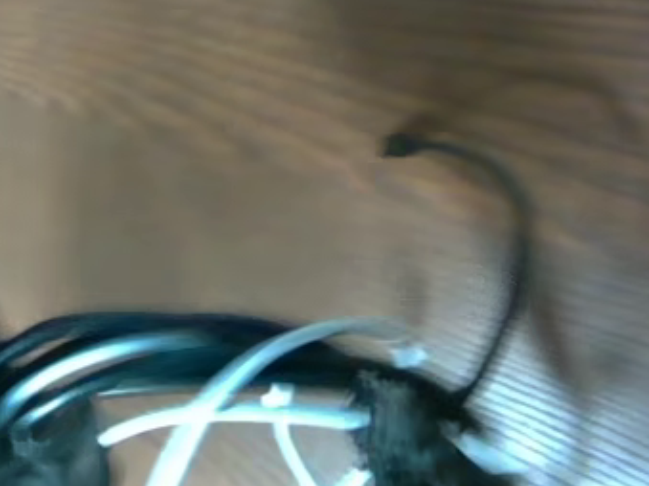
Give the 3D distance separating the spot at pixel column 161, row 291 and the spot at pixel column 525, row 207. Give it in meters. 0.219 meters
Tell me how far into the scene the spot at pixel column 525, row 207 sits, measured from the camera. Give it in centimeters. 25.3 centimeters
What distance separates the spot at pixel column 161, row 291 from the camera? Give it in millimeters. 376 millimeters
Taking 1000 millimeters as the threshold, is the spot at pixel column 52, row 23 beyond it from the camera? no
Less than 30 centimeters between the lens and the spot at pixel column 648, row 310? yes
